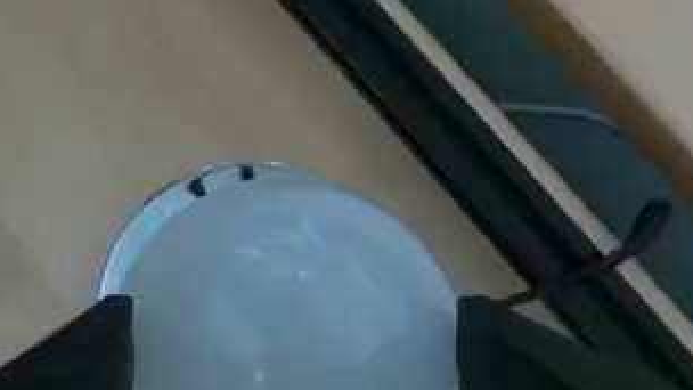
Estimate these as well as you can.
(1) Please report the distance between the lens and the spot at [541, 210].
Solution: The range from the camera to the spot at [541, 210] is 24.2 centimetres.
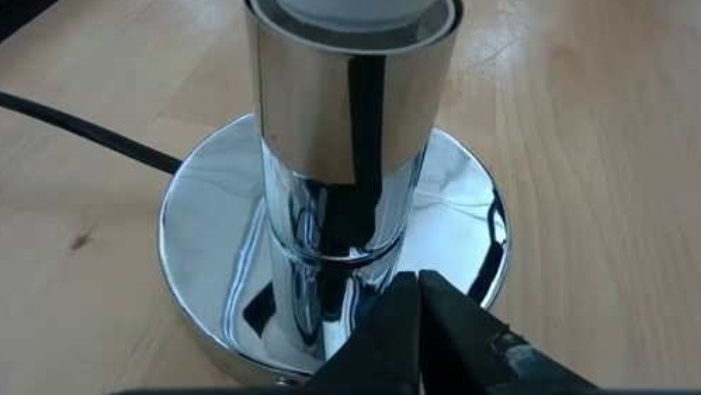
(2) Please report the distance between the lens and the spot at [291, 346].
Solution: The range from the camera to the spot at [291, 346] is 11.1 centimetres.
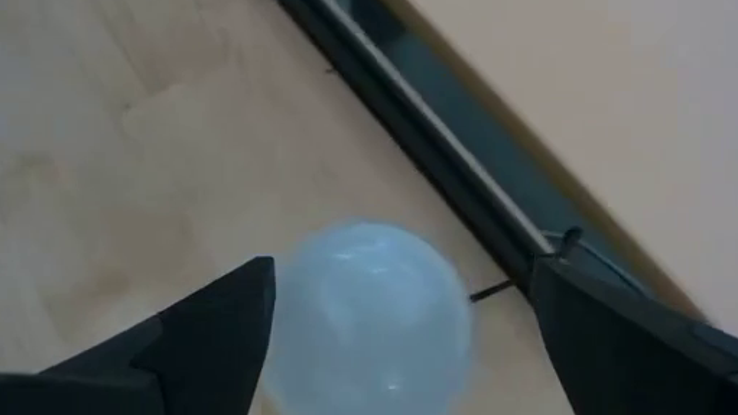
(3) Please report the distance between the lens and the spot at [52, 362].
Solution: The range from the camera to the spot at [52, 362] is 23.3 centimetres.
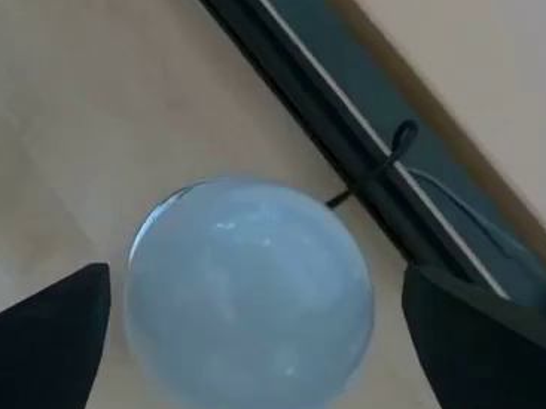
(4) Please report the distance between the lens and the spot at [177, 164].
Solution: The range from the camera to the spot at [177, 164] is 24.3 centimetres.
